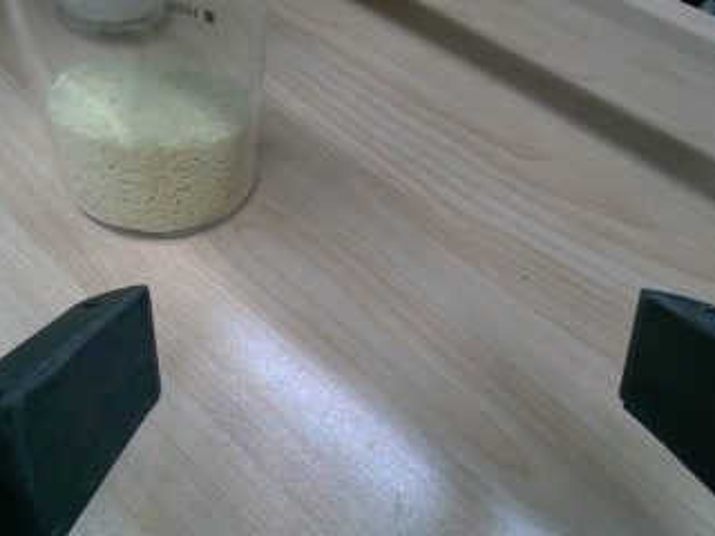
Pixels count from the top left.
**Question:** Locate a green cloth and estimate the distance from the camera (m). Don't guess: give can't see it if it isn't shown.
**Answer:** can't see it

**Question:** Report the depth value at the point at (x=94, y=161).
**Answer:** Around 0.119m

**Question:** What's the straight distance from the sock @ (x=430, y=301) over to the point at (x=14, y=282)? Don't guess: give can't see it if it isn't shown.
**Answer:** can't see it

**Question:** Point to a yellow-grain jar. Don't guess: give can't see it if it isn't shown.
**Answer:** (x=153, y=135)

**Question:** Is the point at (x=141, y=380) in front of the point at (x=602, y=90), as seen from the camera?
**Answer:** Yes

